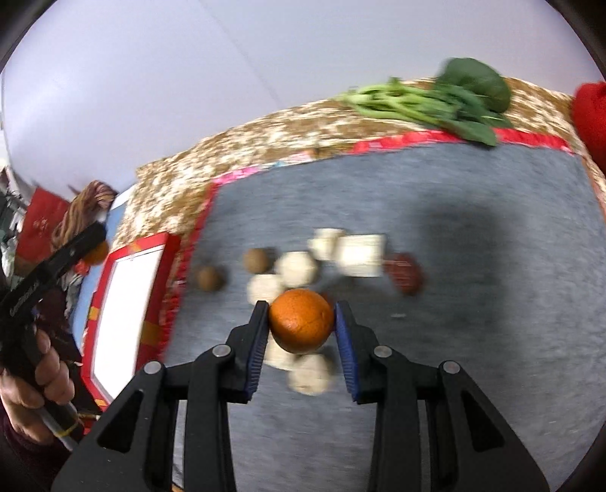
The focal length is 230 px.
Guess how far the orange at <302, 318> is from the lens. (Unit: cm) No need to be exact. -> Maybe 10 cm.
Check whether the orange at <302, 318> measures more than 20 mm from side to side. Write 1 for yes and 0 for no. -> 1
